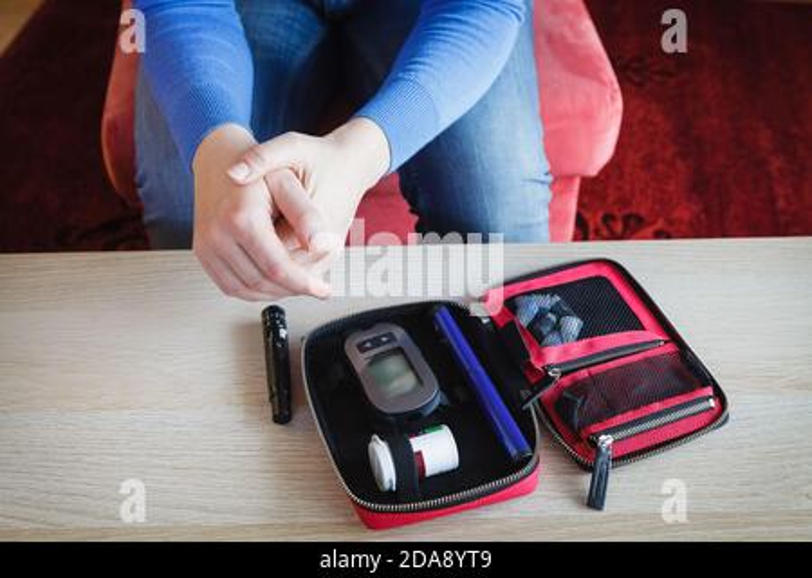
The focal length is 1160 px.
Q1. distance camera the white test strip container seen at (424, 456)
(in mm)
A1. 701 millimeters

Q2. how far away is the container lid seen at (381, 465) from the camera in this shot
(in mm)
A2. 689 millimeters

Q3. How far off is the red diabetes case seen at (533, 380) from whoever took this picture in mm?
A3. 754 millimeters

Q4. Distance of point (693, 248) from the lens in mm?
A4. 850 millimeters

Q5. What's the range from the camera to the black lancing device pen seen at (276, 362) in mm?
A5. 761 millimeters

